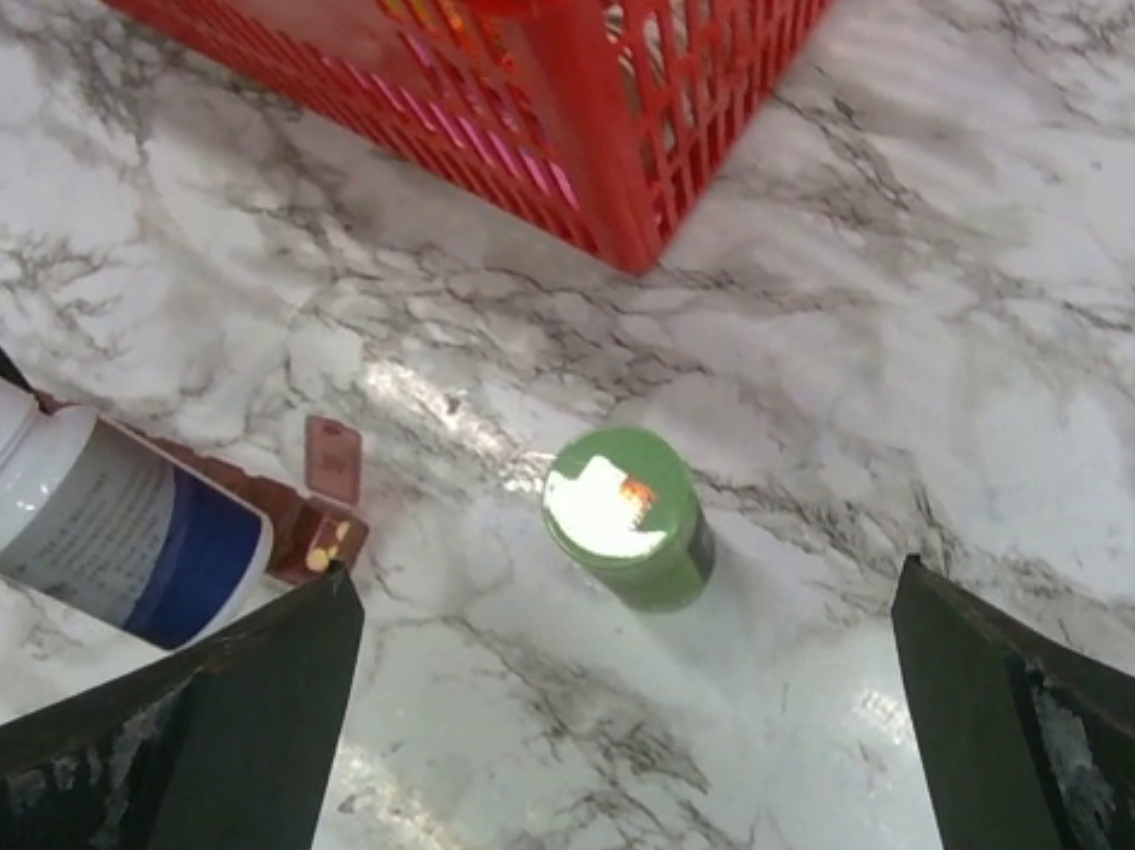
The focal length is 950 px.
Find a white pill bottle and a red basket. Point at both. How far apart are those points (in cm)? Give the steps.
White pill bottle: at (90, 517), depth ~ 25.1 cm
Red basket: at (563, 51), depth ~ 26.9 cm
Difference across the image ~ 18.1 cm
Depth difference = 26.9 - 25.1 = 1.8 cm
Total distance = sqrt(difference across the image**2 + depth difference**2) = sqrt(18.1**2 + 1.8**2) = 18.2 cm
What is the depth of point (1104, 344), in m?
0.41
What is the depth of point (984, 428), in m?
0.41
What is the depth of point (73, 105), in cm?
53.5
